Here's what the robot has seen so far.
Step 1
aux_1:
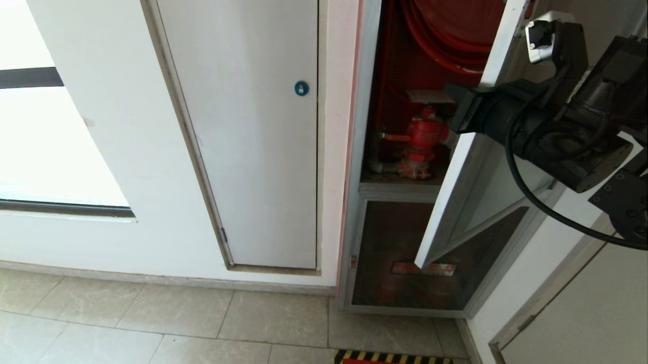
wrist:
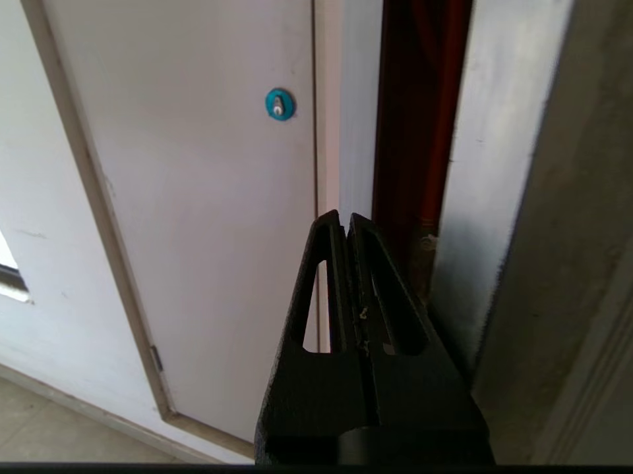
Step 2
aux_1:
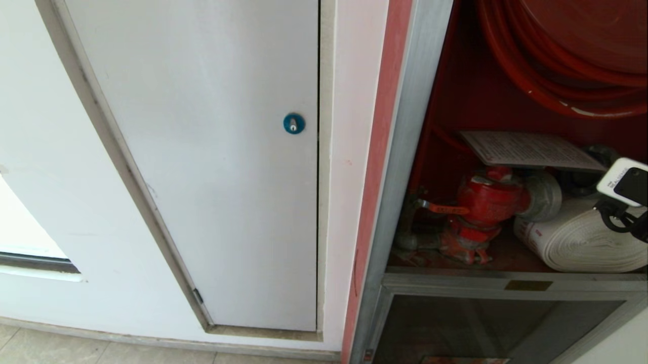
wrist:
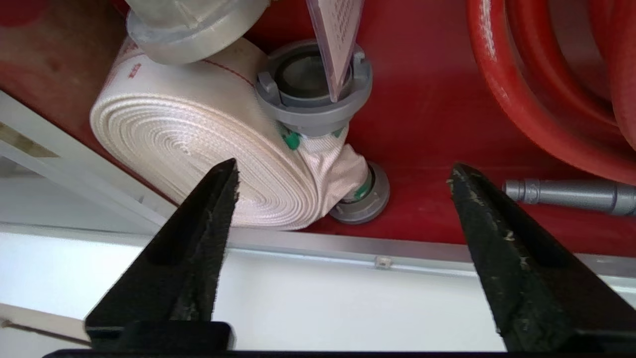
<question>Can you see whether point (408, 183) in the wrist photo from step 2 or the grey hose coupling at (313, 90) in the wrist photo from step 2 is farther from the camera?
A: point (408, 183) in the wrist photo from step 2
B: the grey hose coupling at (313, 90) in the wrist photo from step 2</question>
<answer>A</answer>
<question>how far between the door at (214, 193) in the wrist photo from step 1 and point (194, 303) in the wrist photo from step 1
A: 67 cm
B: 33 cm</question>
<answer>B</answer>
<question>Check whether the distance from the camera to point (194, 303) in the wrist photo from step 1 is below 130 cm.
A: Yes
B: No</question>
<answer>A</answer>
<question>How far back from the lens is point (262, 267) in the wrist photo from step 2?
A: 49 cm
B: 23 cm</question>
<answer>A</answer>
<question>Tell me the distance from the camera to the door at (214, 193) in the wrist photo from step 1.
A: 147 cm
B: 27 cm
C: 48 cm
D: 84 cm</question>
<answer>D</answer>
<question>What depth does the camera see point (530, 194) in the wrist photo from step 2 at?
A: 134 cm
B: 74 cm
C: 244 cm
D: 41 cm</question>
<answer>D</answer>
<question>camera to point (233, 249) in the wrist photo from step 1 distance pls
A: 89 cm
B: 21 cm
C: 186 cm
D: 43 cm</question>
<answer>A</answer>
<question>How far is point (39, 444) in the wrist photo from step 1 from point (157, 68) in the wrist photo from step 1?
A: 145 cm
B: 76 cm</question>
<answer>A</answer>
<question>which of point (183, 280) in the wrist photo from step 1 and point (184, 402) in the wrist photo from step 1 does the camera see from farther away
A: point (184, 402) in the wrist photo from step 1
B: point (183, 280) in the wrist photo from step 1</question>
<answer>A</answer>
